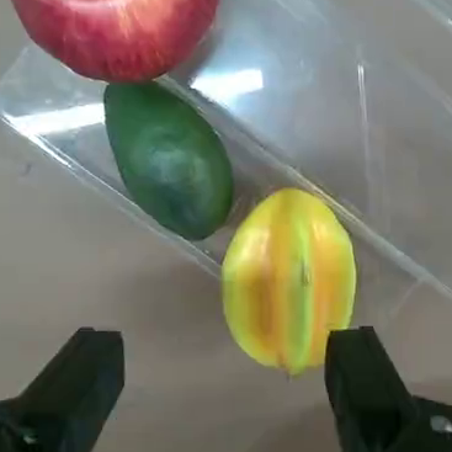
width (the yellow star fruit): 7.3 cm.
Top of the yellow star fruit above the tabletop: 9.2 cm.
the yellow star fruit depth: 24.6 cm.
